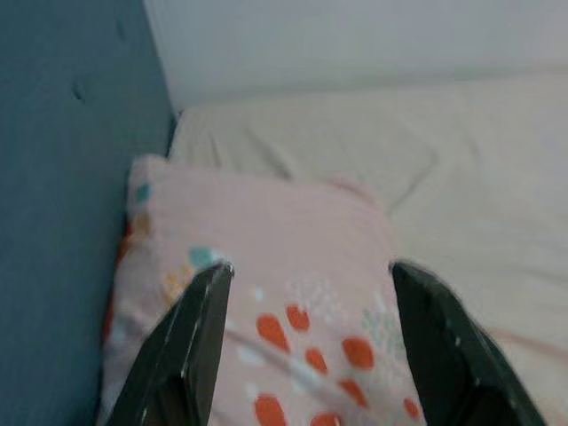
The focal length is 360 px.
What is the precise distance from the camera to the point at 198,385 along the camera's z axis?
0.254ft

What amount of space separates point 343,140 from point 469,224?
30.0 centimetres

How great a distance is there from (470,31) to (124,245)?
894 millimetres

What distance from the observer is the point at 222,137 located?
0.78 meters

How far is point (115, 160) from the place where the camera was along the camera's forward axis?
441 millimetres

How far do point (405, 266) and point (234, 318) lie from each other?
0.23m

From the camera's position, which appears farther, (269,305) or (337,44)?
(337,44)

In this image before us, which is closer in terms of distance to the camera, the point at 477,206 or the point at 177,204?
the point at 177,204

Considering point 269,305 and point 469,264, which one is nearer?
point 269,305

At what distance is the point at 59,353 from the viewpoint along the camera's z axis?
10.77 inches

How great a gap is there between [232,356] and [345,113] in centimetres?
66.5

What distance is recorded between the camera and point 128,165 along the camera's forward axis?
1.580 feet

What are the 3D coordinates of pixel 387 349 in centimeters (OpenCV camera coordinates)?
(10.1, 13.4, 36.5)

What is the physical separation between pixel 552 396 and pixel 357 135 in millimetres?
543

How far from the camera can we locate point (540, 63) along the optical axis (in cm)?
93.2

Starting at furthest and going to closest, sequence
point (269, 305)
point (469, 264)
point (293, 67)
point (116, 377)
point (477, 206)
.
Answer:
point (293, 67) > point (477, 206) > point (469, 264) > point (269, 305) > point (116, 377)

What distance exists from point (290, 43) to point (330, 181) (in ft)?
1.17

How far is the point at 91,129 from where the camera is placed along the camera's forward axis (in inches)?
15.20

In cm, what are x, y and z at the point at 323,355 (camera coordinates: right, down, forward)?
(3.3, 12.2, 31.9)

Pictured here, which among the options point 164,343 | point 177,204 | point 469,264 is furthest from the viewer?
point 469,264

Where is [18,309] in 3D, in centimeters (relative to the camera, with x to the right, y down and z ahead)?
(-17.4, 6.0, 23.6)

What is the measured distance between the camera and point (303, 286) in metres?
0.37

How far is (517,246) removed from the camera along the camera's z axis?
0.56 metres
